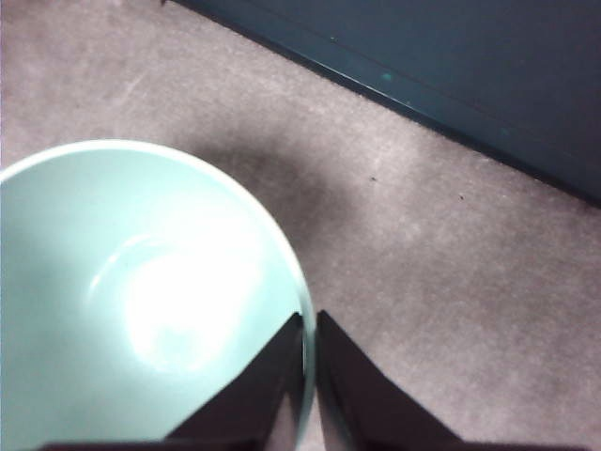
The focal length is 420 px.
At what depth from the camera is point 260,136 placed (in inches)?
6.87

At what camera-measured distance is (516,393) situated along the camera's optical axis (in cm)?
15.6

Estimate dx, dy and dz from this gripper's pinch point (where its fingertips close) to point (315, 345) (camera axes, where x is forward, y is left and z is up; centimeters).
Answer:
(-1.5, -0.1, -0.1)

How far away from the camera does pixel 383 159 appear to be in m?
0.168

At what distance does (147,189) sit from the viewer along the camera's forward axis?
141 millimetres

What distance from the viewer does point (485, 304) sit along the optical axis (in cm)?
16.0

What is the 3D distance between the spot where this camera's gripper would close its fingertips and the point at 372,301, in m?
0.047

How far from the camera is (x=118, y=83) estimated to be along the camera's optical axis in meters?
0.183

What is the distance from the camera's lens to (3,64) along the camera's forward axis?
0.189 m

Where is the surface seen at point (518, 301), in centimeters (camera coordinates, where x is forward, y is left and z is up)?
(15.9, -7.9, -2.9)

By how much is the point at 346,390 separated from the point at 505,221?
111mm

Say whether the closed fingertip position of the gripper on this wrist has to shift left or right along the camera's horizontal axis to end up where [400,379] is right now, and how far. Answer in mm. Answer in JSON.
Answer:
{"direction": "right", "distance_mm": 34}

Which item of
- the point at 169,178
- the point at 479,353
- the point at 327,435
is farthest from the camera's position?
the point at 479,353

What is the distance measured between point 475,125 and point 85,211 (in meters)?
0.143

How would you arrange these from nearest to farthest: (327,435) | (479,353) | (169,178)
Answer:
1. (327,435)
2. (169,178)
3. (479,353)

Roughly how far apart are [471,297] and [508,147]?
58 mm

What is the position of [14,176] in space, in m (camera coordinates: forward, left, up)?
(0.122, 0.084, 0.014)

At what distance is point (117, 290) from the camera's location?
0.166 metres

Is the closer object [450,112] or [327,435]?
[327,435]

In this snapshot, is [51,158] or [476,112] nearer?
[51,158]

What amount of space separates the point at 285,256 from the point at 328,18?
0.362 feet

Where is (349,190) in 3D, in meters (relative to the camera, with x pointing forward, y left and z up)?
(0.169, -0.017, 0.014)

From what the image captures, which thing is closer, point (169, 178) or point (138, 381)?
point (169, 178)

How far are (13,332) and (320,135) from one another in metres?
0.131

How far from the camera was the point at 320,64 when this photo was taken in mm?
167

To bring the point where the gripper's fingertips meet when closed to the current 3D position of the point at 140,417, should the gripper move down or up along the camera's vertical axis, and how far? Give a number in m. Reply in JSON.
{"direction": "down", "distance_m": 0.042}

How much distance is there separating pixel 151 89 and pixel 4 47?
0.245 feet
